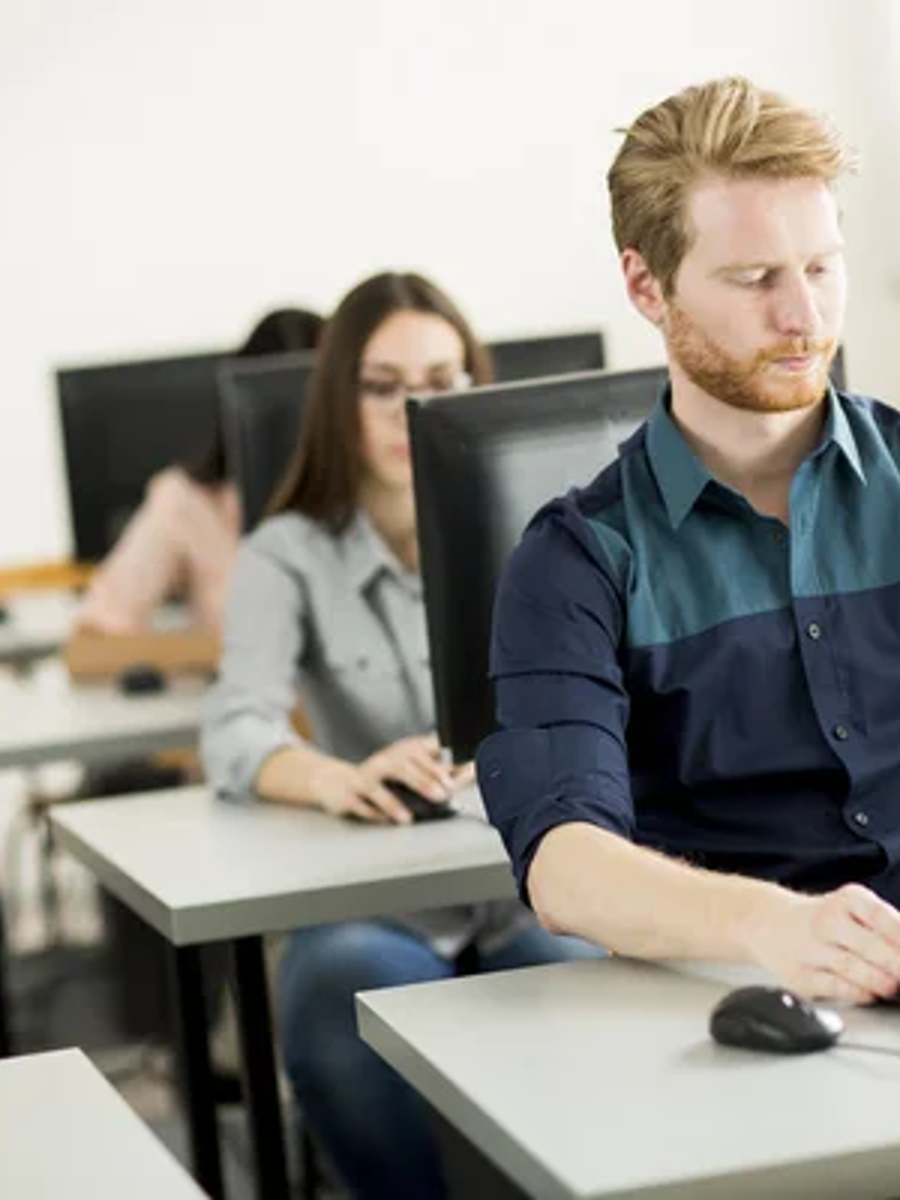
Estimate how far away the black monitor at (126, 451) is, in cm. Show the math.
Edge pixels: (97, 364), (97, 562)
Real size ≈ 32.5 cm
Apparent size = 562 − 364 = 198 px
Focal length ≈ 2660 px
Depth = focal length × real size ÷ apparent size = 2660 × 32.5 ÷ 198 = 436.6 cm
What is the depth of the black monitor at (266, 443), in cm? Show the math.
Edge pixels: (237, 358), (252, 530)
Real size ≈ 22.1 cm
Apparent size = √((252 − 237)² + (530 − 358)²) = 173 px
Depth = focal length × real size ÷ apparent size = 2660 × 22.1 ÷ 173 = 339.8 cm
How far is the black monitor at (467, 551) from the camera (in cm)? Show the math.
Edge pixels: (469, 390), (469, 761)
Real size ≈ 35.2 cm
Apparent size = 761 − 390 = 371 px
Depth = focal length × real size ÷ apparent size = 2660 × 35.2 ÷ 371 = 252.4 cm
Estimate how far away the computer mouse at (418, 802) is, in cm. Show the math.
Edge pixels: (383, 783), (454, 815)
Real size ≈ 8.2 cm
Apparent size = √((454 − 383)² + (815 − 783)²) = 78 px
Depth = focal length × real size ÷ apparent size = 2660 × 8.2 ÷ 78 = 279.6 cm
